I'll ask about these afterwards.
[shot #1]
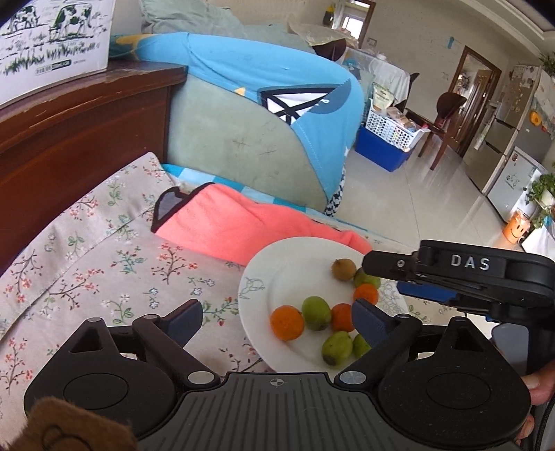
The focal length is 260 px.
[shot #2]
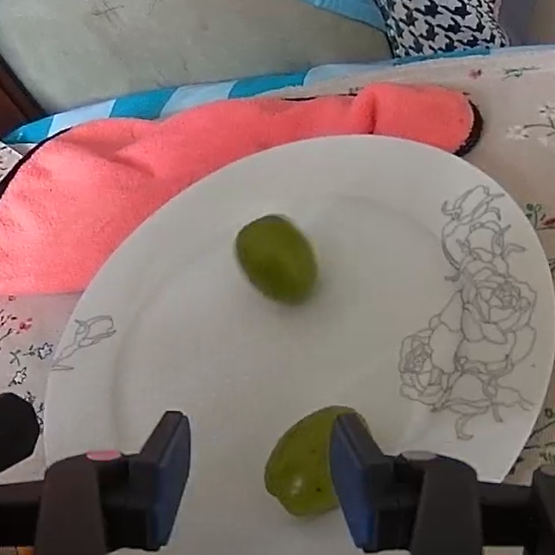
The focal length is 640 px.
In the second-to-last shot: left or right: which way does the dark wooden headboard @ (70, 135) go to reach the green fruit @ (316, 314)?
right

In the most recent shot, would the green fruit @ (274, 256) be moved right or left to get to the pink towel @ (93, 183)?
left

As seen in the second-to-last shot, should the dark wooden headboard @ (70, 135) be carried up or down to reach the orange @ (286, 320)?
down

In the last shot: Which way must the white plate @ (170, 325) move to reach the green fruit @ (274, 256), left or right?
right

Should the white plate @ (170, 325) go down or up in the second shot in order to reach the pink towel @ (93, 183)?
up

